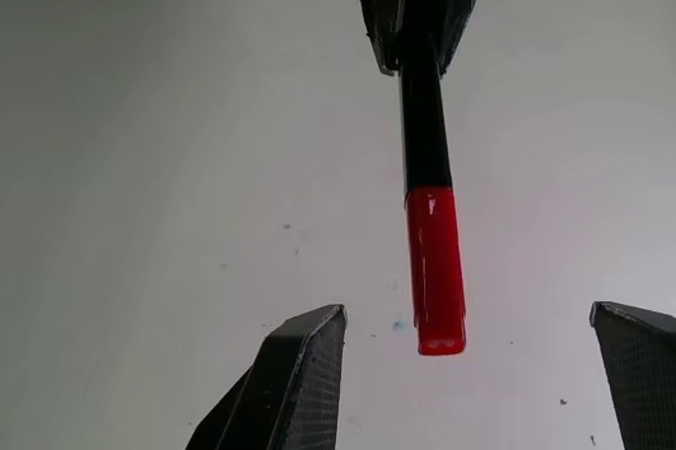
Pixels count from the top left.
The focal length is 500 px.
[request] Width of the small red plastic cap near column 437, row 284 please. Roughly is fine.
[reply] 1 cm
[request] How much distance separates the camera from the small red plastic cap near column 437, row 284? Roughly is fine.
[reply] 10 cm
